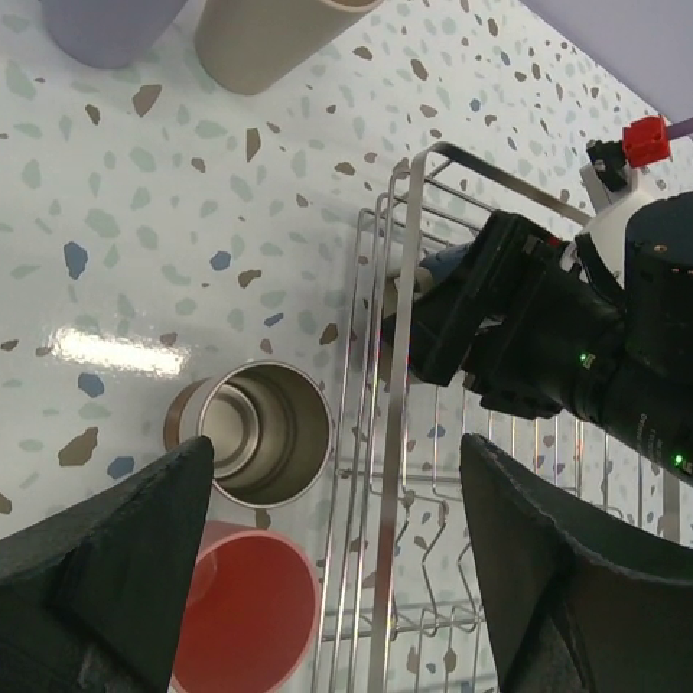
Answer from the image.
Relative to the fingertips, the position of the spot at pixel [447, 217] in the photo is higher.
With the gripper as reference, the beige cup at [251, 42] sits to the left.
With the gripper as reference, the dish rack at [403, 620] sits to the right.
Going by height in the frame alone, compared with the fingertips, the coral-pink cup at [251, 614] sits lower.
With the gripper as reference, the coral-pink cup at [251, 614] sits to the left.
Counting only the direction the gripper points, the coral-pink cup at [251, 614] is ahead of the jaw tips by 1.4 cm.
